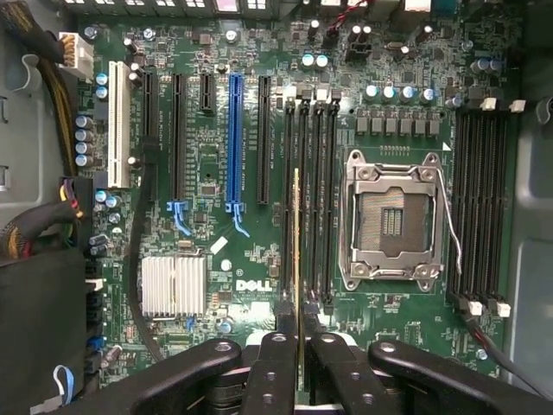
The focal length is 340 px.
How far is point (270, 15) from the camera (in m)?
0.24
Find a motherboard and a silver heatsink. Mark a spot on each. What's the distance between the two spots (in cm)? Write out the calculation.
Motherboard: at (329, 146), depth ≈ 24.6 cm
Silver heatsink: at (174, 280), depth ≈ 24.4 cm
Gap across the image ≈ 14.8 cm
Depth gap = 24.6 - 24.4 = 0.2 cm
Total distance = √(gap across the image² + depth gap²) = √(14.8² + 0.2²) = 14.8 cm
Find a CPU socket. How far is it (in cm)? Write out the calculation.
Pixel: (392, 205)
Edge pixels: (390, 279), (393, 164)
Span in pixels = √((393 - 390)² + (279 - 164)²) = 115 px
Real span ≈ 8.3 cm
Depth = focal length × real span / span in pixels = 340 × 8.3 / 115 = 24.5 cm
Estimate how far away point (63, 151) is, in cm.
23.8
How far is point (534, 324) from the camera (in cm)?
23.3
